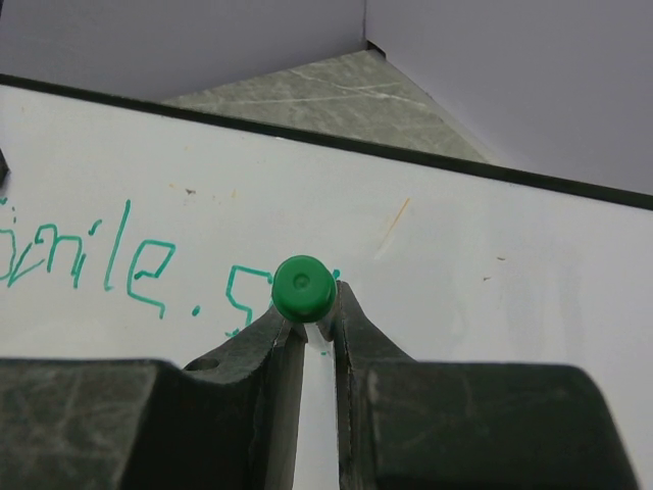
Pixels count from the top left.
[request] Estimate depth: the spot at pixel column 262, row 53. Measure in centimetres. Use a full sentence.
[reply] Measured from the camera, the spot at pixel column 262, row 53 is 64.2 cm away.
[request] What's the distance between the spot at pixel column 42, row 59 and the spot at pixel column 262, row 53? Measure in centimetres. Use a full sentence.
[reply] In the real scene, the spot at pixel column 42, row 59 and the spot at pixel column 262, row 53 are separated by 30.1 cm, point to point.
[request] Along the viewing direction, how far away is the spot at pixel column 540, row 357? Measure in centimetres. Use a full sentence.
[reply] The spot at pixel column 540, row 357 sits 16.2 cm from the camera.
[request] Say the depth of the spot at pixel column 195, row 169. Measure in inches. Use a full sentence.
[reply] The spot at pixel column 195, row 169 sits 7.6 in from the camera.
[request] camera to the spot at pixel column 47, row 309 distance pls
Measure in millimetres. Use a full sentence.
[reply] Relative to the camera, the spot at pixel column 47, row 309 sits at a depth of 212 mm.
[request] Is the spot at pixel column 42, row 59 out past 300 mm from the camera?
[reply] yes
